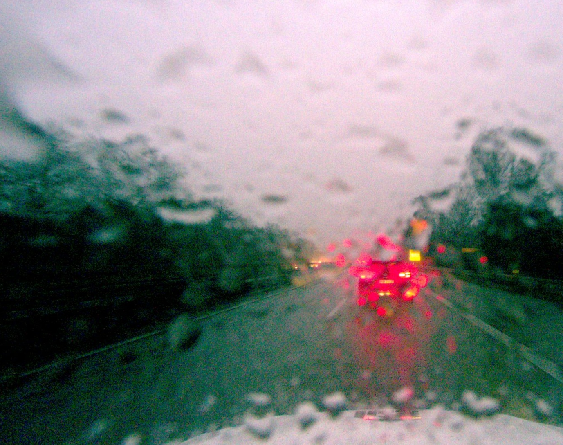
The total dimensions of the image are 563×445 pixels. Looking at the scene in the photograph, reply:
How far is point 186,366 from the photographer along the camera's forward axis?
6.25 m

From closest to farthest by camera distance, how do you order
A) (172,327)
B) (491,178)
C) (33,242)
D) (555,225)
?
(33,242)
(172,327)
(555,225)
(491,178)

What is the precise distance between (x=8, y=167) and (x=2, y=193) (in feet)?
1.58

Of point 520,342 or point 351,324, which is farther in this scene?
point 351,324

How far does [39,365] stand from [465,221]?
3137 cm

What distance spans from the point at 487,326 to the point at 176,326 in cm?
737

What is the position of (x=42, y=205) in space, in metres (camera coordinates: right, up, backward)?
(-4.08, 0.23, -8.51)

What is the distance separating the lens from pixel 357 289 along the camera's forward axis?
1156cm

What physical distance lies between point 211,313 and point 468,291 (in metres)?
26.1

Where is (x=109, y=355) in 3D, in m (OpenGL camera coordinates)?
(-2.80, -2.28, -7.54)

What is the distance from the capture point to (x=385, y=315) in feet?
37.0

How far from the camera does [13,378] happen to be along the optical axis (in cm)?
634

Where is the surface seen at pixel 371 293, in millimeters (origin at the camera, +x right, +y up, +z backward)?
(2719, -2115, -11505)

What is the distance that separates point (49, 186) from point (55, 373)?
3.65m

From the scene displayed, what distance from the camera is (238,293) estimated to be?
17.4 m

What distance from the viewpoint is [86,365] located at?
6773 mm

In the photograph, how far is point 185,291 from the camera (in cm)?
1539

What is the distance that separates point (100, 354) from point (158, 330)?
208 centimetres

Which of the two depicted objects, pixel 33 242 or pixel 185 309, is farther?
pixel 185 309

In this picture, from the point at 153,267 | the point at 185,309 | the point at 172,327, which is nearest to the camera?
the point at 172,327

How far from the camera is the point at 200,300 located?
14392 mm

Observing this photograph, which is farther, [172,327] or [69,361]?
[172,327]

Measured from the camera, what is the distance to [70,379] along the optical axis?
6.05 metres
